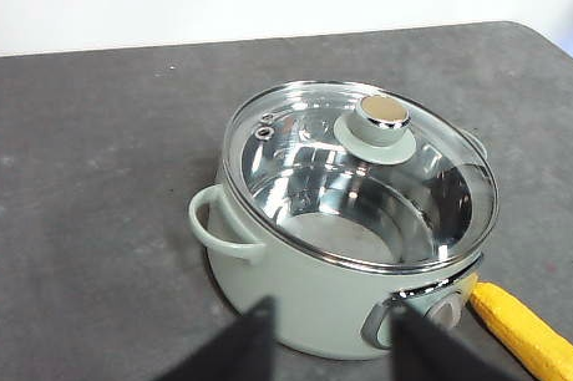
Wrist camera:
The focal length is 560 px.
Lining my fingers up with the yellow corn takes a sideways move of 8 inches to the right.
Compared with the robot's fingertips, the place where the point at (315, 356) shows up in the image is lower.
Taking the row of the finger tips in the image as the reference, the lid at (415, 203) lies above it.
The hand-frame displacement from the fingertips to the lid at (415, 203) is 3 inches to the right, 5 inches down and 16 inches forward.
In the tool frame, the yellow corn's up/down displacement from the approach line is 9 inches down.
